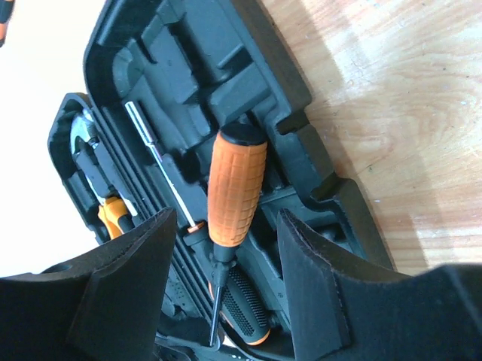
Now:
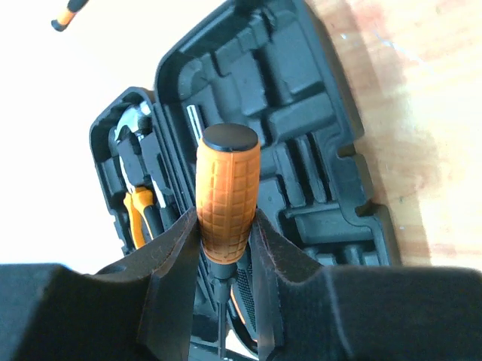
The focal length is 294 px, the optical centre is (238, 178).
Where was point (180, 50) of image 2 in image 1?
[97, 42]
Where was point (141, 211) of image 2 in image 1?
[116, 222]
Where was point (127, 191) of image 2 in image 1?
[99, 204]
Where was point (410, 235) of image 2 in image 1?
[388, 207]
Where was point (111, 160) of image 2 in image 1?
[76, 175]
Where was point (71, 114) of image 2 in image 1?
[36, 133]
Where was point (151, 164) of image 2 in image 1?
[110, 173]
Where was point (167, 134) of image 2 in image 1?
[112, 139]
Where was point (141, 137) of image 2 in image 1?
[95, 145]
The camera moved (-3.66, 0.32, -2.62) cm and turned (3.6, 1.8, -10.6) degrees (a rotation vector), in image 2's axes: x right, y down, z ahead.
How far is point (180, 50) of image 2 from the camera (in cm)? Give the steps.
Match in image 1: (97, 42)
Lens distortion: small
Corrected for the turn = (97, 42) rotated by (-3.6, -1.8, 10.6) degrees = (115, 38)
Parallax in x = 115 − 180 = -65 px
Pixels from centre = 115 − 238 = -123 px
Depth = (focal length × move right − pixels from centre × move ahead) / parallax = (294 × (-3.66) − (-123) × (-2.62)) / (-65) = (-1076.04 − 322.26) / (-65) = -1398.3 / (-65) = 21.5 cm
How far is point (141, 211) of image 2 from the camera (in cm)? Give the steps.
Match in image 1: (116, 222)
Lens distortion: small
Corrected for the turn = (116, 222) rotated by (-3.6, -1.8, 10.6) degrees = (96, 217)
Parallax in x = 96 − 141 = -45 px
Pixels from centre = 96 − 238 = -142 px
Depth = (focal length × move right − pixels from centre × move ahead) / parallax = (294 × (-3.66) − (-142) × (-2.62)) / (-45) = (-1076.04 − 372.04) / (-45) = -1448.08 / (-45) = 32.2 cm
